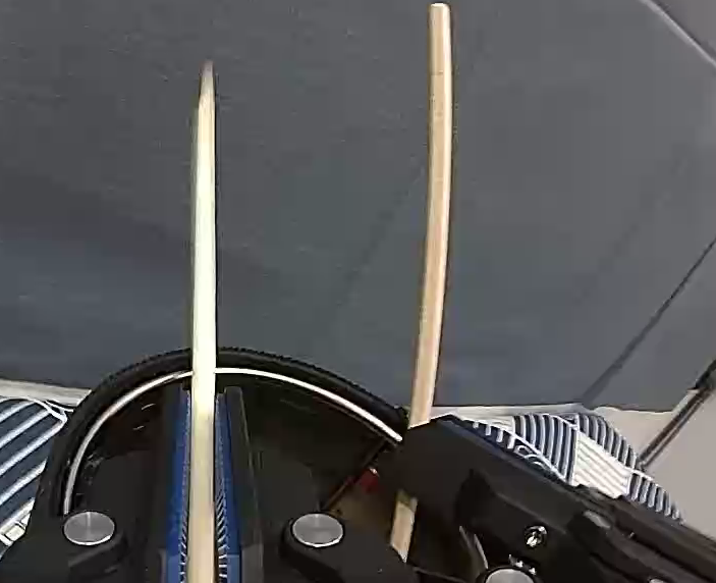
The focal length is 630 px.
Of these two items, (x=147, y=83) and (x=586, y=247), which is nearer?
(x=147, y=83)

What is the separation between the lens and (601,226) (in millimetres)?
403

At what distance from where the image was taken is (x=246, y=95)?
0.783 ft

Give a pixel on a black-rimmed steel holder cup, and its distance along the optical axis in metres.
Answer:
(301,394), 0.160 metres

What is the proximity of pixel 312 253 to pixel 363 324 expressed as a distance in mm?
69

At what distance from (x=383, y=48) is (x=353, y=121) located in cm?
3.5

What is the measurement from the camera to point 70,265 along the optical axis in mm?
254

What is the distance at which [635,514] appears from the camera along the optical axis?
0.504 feet

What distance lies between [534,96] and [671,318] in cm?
35.3

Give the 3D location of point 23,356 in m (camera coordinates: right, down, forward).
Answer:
(-0.162, 0.034, 0.276)

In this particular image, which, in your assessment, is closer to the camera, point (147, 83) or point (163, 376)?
point (163, 376)

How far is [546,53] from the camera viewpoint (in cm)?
28.9

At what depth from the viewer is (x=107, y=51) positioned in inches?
7.91

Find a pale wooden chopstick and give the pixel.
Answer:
(205, 252)

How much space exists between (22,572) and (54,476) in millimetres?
37

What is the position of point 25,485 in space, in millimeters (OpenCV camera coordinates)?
(-148, 94, 251)

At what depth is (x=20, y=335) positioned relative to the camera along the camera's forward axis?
10.50 inches

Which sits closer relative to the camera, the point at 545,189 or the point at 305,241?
the point at 305,241

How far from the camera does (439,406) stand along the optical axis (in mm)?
466
